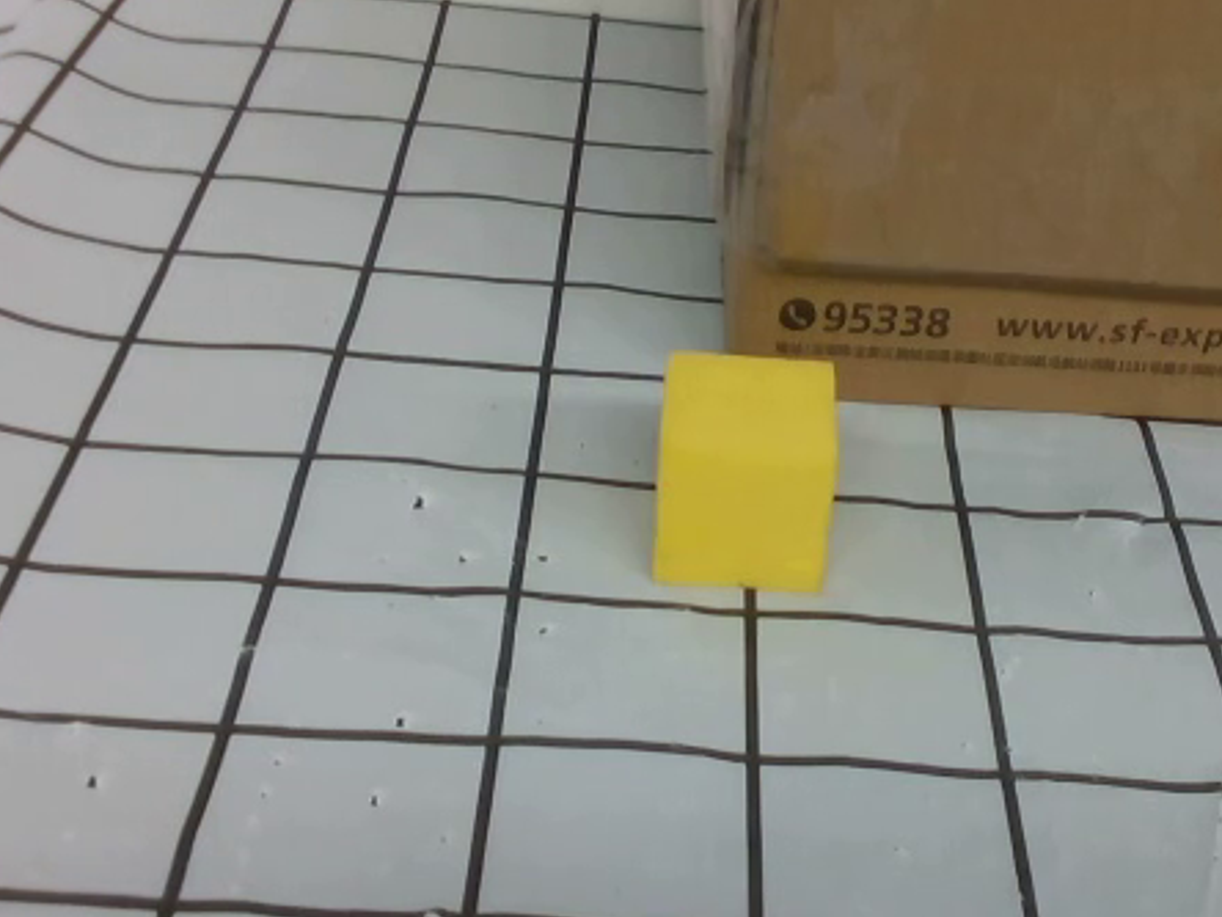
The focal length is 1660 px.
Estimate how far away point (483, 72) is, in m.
0.515
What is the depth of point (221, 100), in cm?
48.3
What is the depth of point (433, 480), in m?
0.365
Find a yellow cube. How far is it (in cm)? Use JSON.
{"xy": [747, 444], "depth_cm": 33.0}
